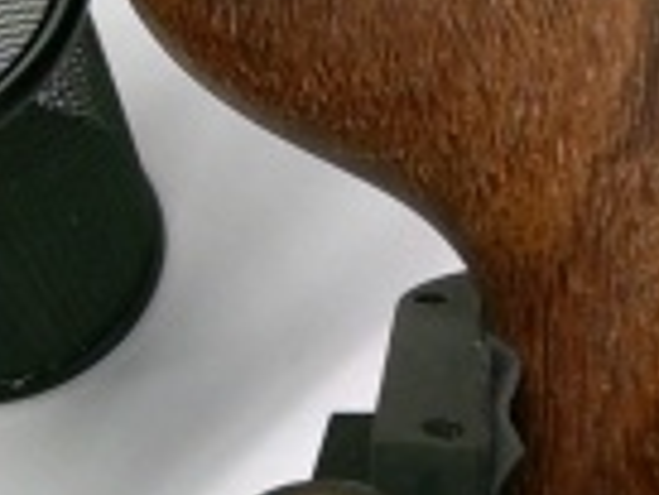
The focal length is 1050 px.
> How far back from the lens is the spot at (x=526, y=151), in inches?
It's 3.9 inches away.
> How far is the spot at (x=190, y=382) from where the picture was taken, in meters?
That's 0.260 meters.
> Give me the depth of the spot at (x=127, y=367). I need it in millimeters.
Roughly 262 millimeters from the viewpoint.
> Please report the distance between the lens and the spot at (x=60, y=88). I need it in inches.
Around 7.7 inches.
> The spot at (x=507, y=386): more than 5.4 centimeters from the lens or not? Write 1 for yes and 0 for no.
1
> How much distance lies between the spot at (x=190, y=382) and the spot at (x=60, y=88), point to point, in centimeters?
It comes to 8.8 centimeters.
